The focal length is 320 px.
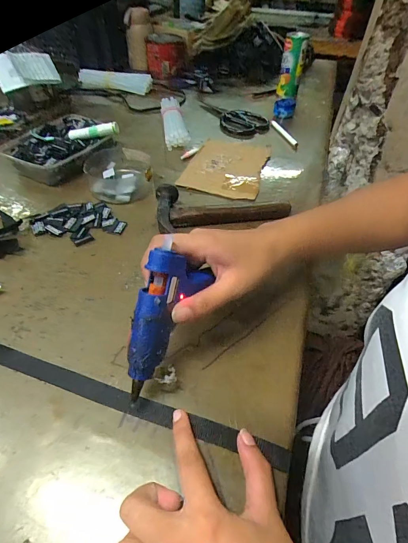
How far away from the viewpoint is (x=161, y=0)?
133.6cm

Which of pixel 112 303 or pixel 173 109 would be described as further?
pixel 173 109

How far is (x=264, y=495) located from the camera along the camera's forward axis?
0.686 feet

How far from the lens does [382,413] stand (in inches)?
7.46

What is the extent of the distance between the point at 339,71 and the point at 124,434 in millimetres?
1050

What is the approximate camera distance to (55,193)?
1.607 feet

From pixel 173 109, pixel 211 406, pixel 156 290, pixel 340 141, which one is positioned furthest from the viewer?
pixel 173 109

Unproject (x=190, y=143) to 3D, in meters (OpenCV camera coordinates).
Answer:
(-0.025, -0.236, 0.584)

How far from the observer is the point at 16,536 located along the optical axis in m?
0.21

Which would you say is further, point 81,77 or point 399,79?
point 81,77

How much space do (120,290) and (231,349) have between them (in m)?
0.14

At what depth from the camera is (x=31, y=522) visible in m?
0.21

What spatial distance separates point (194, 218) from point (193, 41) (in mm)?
764

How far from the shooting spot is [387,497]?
167 mm

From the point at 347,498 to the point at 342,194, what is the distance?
497mm

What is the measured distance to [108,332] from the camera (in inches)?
12.45

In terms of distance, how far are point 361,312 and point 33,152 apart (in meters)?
0.74

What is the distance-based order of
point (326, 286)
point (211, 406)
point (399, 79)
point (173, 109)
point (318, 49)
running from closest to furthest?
1. point (211, 406)
2. point (399, 79)
3. point (173, 109)
4. point (326, 286)
5. point (318, 49)

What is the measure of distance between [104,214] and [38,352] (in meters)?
0.21

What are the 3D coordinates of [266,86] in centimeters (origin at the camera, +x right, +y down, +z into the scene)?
(16.9, -49.8, 85.1)

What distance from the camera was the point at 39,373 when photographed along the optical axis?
0.28 meters

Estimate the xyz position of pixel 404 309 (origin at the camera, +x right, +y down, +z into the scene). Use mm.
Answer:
(126, 24, 198)
